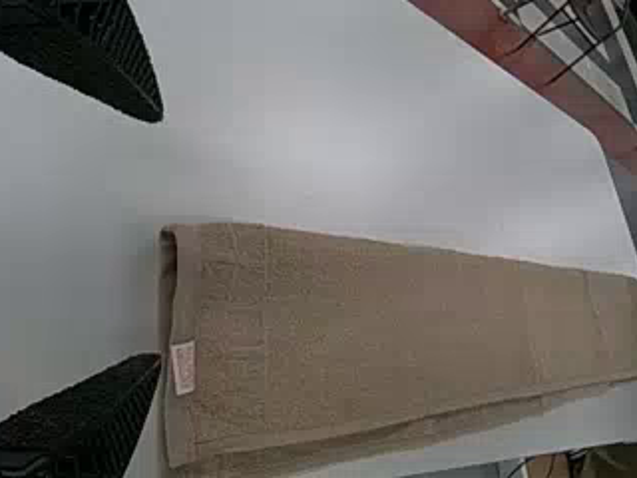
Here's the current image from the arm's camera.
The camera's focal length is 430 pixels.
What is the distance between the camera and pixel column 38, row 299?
Approximately 23.9 centimetres
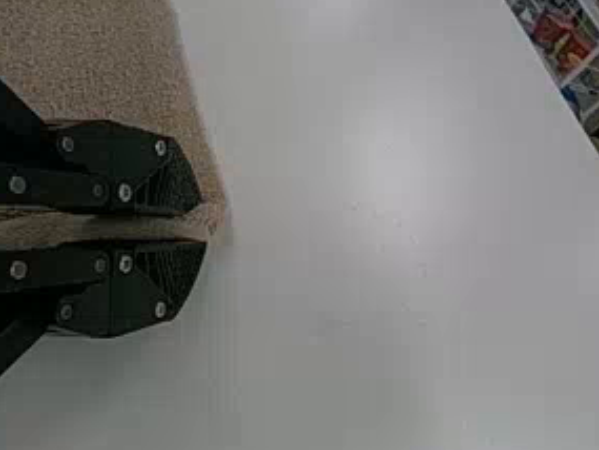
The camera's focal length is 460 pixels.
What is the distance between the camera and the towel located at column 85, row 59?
Approximately 25.0 centimetres
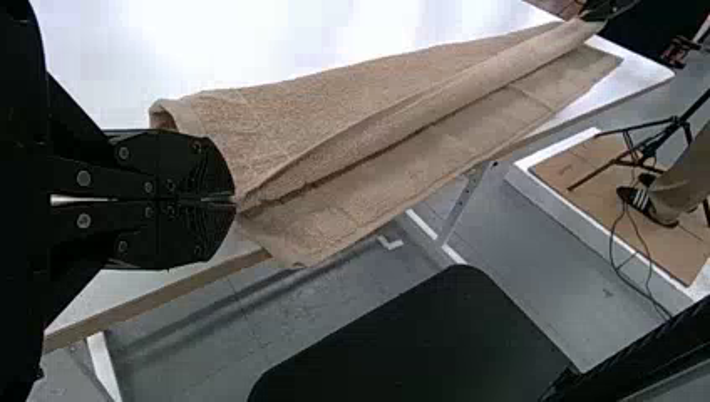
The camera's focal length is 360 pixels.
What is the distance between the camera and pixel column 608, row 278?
Approximately 144.2 centimetres
